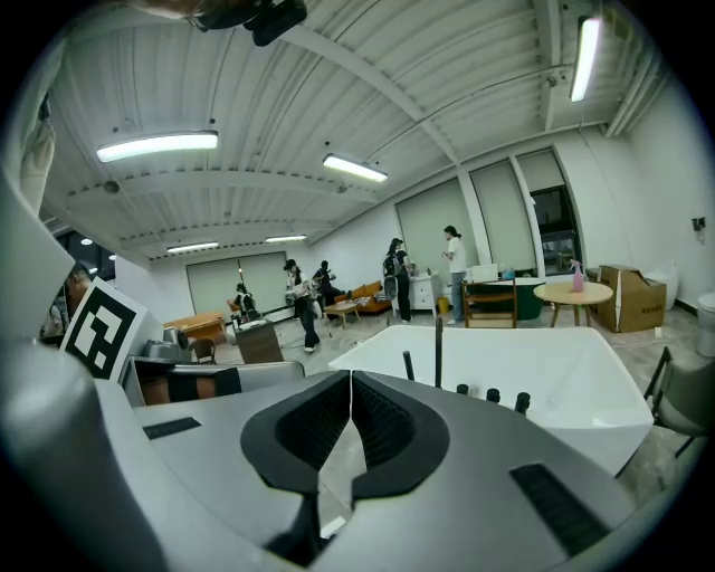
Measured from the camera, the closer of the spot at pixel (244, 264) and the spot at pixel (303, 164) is the spot at pixel (303, 164).
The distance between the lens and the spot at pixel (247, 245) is four hundred seventy-nine centimetres.
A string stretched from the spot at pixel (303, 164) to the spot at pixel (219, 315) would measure four hundred forty centimetres.
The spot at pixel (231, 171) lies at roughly one hundred sixty-eight centimetres from the camera.
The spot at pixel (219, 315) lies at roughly three hundred ninety-eight centimetres from the camera.
